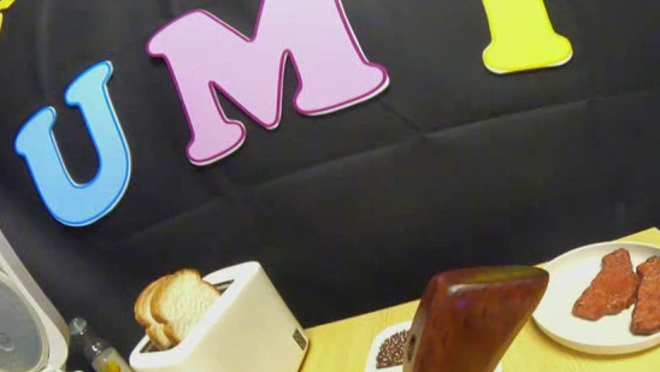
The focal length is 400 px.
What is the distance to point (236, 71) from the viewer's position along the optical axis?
2.008 ft

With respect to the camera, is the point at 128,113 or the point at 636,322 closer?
the point at 636,322

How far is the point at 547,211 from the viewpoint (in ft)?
1.904

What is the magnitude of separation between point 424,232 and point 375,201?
102mm

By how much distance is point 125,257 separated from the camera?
2.393 feet

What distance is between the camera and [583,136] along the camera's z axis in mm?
546

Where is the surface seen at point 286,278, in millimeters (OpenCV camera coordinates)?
(-84, 185, 680)

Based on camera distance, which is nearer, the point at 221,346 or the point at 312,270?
the point at 221,346

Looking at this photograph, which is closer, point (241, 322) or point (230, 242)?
point (241, 322)

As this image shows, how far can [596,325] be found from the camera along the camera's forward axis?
309 mm

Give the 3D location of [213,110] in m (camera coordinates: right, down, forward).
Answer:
(-0.203, -0.150, 0.633)

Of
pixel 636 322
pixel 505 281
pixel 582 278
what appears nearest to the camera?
pixel 505 281

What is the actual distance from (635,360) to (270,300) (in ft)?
1.416

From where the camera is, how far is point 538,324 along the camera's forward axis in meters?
0.341

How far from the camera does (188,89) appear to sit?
63.0cm

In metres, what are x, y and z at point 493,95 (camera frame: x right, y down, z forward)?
(0.246, -0.171, 0.558)

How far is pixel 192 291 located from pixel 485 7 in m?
0.620

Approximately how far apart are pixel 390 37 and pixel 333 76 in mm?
112

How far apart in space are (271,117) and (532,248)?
514 millimetres

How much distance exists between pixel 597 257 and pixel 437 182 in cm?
28.1

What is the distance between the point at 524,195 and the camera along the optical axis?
581 mm

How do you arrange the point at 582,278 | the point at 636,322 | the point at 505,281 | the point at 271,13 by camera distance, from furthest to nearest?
the point at 271,13
the point at 582,278
the point at 636,322
the point at 505,281

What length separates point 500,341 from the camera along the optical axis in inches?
3.09
